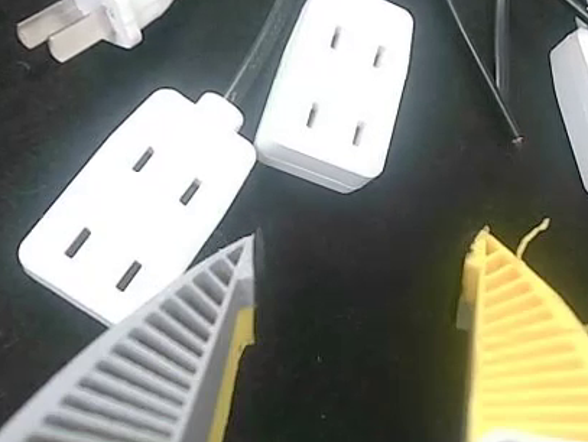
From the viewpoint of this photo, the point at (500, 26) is one hundred eighty-six millimetres away.
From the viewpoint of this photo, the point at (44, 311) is one hundred forty-nine millimetres away.
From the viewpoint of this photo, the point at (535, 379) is ninety-two millimetres away.
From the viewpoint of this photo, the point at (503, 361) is ninety-seven millimetres away.
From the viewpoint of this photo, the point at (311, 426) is one hundred sixty-one millimetres away.
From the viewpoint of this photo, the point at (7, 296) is one hundred forty-eight millimetres away.
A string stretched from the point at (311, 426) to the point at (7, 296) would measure seventy-five millimetres.
